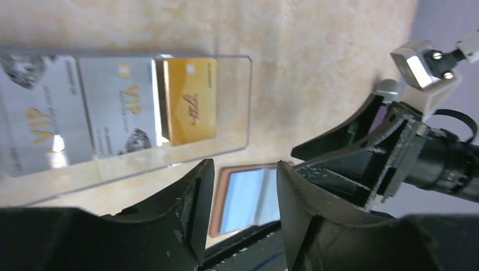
To grasp the yellow credit card at pixel (190, 73), the jaws have to slide left.
The gripper's remaining advance to be level with the yellow credit card at pixel (190, 73) is 4.6 in.
